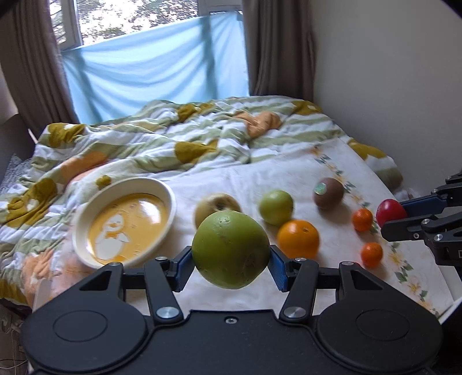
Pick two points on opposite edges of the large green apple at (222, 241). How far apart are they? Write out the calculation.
True span: about 4.7 cm
Edge pixels: (202, 221), (257, 276)
Apparent span = sqrt((257 - 202)^2 + (276 - 221)^2) = 78 px
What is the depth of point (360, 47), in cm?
67.8
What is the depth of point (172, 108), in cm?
111.7
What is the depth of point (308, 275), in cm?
8.6
